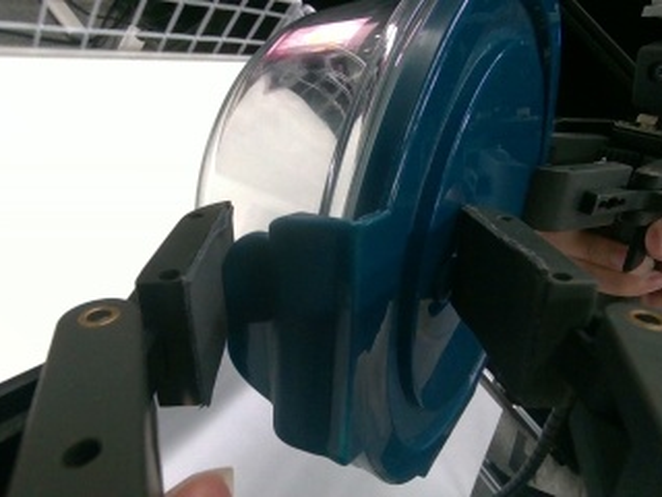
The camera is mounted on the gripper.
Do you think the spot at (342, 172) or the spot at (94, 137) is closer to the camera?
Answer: The spot at (342, 172).
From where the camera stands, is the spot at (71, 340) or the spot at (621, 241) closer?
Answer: The spot at (71, 340).
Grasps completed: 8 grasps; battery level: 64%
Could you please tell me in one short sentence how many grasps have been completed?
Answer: 8 grasps have been completed.
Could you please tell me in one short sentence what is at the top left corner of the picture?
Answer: It is a white wire grid.
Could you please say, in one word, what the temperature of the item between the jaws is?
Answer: Unknown
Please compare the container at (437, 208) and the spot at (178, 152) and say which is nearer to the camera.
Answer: The container at (437, 208).
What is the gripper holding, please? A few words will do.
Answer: A clear container with a blue lid
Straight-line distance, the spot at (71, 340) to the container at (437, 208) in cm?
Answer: Around 7.3 centimetres.
